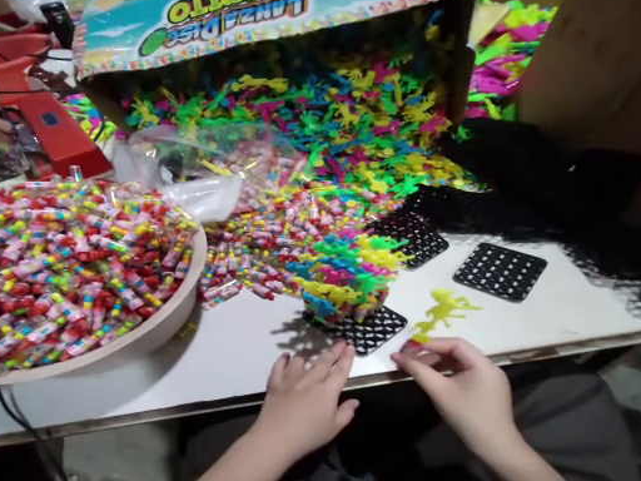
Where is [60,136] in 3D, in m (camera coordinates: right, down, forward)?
(-0.508, -0.270, 0.715)

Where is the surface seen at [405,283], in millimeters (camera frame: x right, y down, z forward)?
(103, 74, 513)

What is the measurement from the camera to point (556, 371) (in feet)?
1.748

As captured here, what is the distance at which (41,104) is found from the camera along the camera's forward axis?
0.834 m

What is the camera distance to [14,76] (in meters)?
0.958

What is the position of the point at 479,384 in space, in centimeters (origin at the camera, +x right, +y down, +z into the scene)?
(12.5, 15.5, 32.8)

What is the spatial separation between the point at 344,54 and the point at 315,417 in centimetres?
62.1

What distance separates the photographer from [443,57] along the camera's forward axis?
62.7cm

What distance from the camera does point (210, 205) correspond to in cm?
50.7

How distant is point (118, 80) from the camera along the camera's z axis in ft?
1.906

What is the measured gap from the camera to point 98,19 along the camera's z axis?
0.503 m

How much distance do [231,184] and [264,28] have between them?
0.231m

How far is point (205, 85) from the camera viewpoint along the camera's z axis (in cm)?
57.2

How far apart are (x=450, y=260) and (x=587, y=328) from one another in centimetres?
17.2

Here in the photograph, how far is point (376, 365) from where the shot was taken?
1.417 feet
